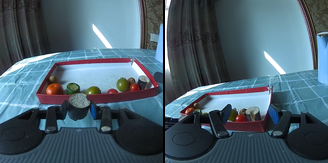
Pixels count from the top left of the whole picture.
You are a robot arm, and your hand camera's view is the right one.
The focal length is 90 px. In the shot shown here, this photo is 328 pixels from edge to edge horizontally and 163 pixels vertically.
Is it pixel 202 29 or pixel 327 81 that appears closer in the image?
pixel 327 81

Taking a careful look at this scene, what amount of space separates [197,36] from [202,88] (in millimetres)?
749

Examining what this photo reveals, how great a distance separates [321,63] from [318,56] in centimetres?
4.4

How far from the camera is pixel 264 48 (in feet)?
3.489

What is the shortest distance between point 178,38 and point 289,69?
1.375 meters

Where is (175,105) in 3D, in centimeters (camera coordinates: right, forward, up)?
(-45.3, 45.6, -14.7)

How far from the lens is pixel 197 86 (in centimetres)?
98.5

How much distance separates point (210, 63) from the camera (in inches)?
49.48

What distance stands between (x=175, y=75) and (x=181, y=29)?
56.7cm

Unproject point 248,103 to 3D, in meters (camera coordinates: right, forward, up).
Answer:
(0.008, 0.329, -0.076)

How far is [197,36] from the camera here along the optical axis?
98.6 cm

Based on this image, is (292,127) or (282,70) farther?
(282,70)

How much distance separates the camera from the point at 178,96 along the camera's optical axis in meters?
0.801

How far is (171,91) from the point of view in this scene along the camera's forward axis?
30.78 inches

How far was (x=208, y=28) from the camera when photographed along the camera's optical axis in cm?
115.4

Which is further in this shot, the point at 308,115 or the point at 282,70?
the point at 282,70

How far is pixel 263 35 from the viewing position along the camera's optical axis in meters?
1.020
